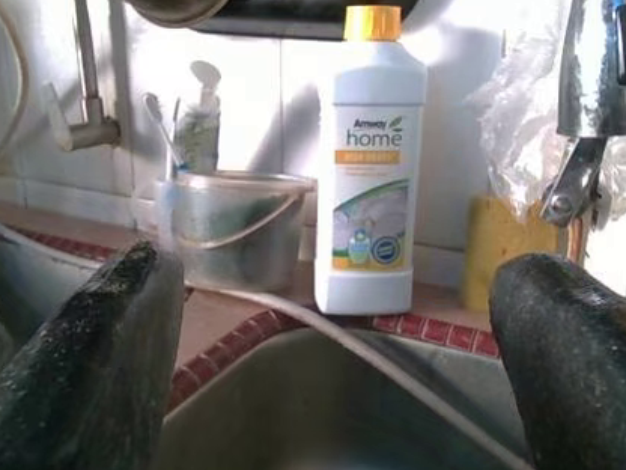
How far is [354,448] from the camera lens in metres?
0.50

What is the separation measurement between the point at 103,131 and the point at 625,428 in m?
0.66

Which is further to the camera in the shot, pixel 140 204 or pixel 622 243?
pixel 140 204

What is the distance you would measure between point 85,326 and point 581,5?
0.26 meters

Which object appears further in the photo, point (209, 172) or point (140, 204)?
point (140, 204)

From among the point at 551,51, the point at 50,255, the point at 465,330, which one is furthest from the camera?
the point at 50,255

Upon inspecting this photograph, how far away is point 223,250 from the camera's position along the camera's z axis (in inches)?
18.95

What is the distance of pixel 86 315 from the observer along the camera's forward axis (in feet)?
0.23

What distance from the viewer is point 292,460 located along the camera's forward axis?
1.601 feet

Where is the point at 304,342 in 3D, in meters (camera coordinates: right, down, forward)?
(-0.007, 0.085, 0.480)

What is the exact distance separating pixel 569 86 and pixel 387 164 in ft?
0.59

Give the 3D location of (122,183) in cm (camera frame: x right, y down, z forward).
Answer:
(-22.0, -6.1, 69.2)

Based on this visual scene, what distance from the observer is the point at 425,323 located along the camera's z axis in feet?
1.56

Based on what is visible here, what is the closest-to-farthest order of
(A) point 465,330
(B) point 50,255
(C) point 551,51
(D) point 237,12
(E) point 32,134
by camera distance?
(C) point 551,51, (A) point 465,330, (D) point 237,12, (B) point 50,255, (E) point 32,134

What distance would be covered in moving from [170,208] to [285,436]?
23.2 centimetres

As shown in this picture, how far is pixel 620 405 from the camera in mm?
65

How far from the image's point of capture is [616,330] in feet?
0.23

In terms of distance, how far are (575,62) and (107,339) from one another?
26.0cm

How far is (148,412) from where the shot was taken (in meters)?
0.08

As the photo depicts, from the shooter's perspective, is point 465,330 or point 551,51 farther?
point 465,330

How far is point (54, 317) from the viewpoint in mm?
71

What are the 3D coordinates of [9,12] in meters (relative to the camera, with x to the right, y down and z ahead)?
(-0.357, -0.262, 0.699)

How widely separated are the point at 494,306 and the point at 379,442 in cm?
41.4
